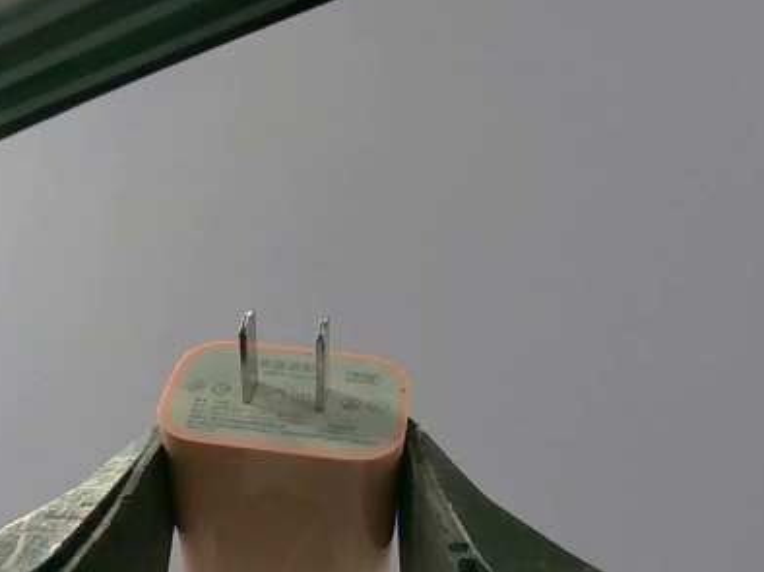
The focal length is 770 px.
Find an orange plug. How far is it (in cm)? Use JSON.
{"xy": [284, 481], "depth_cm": 12.4}
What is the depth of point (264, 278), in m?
0.623
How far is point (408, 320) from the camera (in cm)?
56.8
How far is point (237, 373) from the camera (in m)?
0.138
